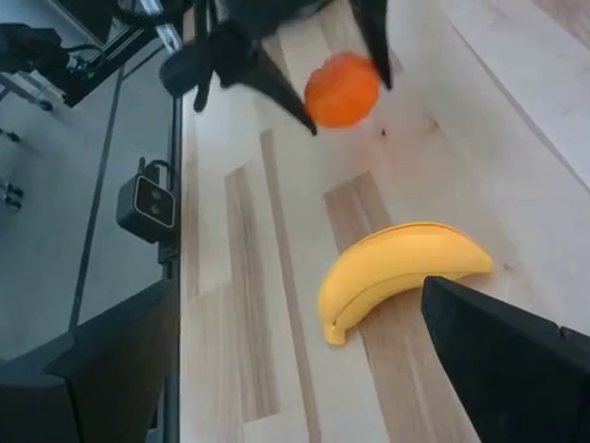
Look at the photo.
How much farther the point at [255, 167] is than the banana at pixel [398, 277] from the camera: 14.0 centimeters.
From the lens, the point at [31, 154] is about 343.3 centimeters away.
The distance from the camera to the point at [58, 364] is 5.8 centimeters.
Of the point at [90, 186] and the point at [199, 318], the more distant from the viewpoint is the point at [90, 186].
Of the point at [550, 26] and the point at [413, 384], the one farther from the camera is the point at [550, 26].
